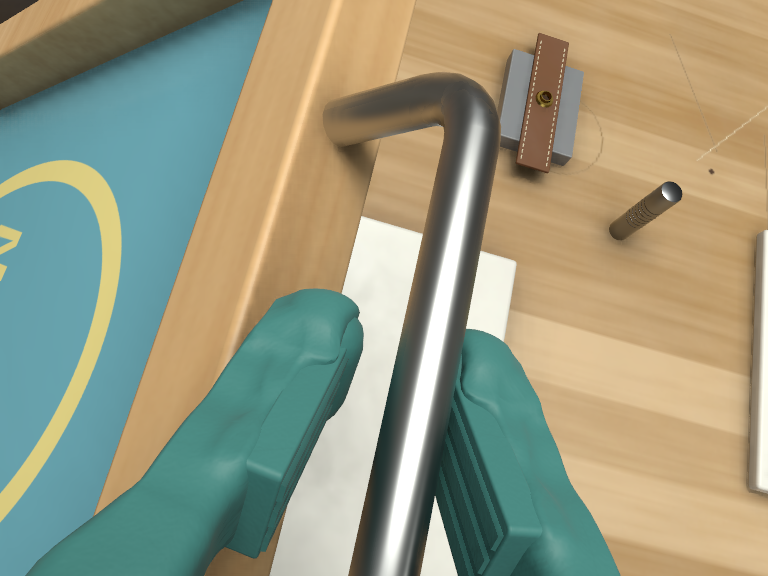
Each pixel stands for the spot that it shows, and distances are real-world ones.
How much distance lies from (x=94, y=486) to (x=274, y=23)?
0.389ft

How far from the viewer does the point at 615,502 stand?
460mm

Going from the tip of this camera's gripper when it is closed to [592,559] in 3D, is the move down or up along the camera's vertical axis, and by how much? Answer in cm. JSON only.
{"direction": "down", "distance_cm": 2.1}

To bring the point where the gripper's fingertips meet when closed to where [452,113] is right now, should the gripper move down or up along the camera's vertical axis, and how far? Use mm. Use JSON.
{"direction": "up", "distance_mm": 43}

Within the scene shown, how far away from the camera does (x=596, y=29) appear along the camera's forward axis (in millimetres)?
581

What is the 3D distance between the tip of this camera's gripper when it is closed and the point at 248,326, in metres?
0.026

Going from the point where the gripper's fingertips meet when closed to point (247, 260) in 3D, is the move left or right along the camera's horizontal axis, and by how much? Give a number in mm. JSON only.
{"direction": "left", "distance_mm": 26}

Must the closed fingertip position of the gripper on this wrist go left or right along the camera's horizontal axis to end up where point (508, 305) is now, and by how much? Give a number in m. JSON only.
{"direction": "right", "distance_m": 0.083}

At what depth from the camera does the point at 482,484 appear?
3.71 inches

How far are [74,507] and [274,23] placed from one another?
0.412ft

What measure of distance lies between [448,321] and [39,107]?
0.271m

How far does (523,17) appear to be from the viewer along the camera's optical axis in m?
0.569

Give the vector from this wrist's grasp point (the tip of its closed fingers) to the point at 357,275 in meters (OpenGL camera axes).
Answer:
(-0.018, 0.021, -0.328)

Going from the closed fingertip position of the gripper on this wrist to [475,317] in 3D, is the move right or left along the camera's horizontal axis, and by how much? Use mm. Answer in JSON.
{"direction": "right", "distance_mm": 60}

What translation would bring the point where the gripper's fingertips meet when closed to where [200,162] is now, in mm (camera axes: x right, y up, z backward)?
(-54, 50, -79)

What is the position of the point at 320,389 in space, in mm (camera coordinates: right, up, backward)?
(-9, -14, -98)

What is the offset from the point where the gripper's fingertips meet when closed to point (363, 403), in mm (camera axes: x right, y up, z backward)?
(-13, -58, -303)

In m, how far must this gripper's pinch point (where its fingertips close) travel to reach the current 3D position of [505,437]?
0.029

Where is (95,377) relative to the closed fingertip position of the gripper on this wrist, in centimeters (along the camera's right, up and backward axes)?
(-7.9, -1.1, -6.5)

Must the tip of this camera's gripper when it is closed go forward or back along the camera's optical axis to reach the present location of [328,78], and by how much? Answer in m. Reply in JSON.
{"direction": "forward", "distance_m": 0.023}
